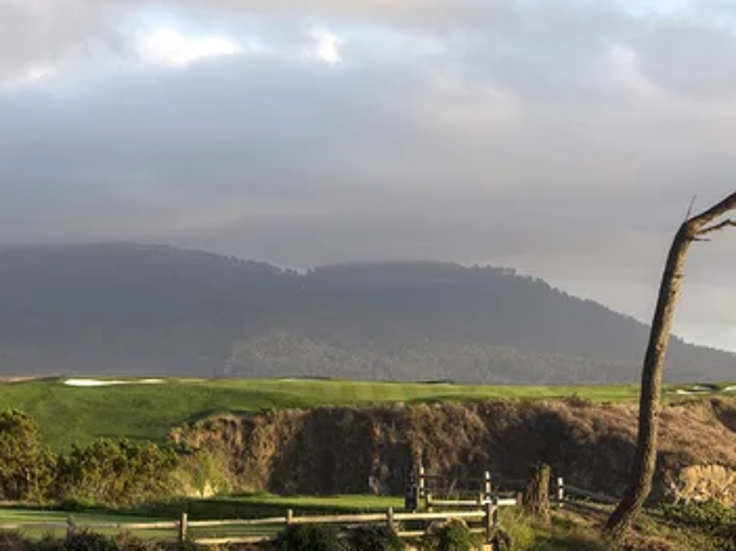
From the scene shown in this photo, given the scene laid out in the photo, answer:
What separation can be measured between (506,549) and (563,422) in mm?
45439

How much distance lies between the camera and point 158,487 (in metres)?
50.8

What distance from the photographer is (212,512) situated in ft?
136

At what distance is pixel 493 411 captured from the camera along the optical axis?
7973 centimetres

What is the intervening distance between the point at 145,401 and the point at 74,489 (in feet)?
101

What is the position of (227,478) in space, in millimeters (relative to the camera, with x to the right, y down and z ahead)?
(-6145, 8908, 68740)

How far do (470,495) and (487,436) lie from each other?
33647mm

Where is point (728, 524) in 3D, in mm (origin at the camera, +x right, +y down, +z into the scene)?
(9923, 6868, 42844)

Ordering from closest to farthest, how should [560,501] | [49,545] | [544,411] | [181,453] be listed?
[49,545]
[560,501]
[181,453]
[544,411]

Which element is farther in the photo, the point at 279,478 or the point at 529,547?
the point at 279,478

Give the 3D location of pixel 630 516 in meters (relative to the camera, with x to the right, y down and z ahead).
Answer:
(6.60, 6.07, 39.27)

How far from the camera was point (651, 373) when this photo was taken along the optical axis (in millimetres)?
39978

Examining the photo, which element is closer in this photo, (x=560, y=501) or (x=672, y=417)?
(x=560, y=501)

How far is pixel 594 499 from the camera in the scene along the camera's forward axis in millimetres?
51318

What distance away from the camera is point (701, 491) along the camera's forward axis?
67016 mm

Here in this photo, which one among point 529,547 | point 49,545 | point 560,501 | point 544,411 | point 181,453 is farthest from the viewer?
point 544,411

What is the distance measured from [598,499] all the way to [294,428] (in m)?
28.5

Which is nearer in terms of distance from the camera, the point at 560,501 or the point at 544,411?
the point at 560,501

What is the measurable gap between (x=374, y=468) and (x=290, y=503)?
31.4 m

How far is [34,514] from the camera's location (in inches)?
1554

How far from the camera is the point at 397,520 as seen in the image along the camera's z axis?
105 feet

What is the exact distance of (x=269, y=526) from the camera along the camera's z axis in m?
32.7

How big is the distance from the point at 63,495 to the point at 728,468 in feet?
111
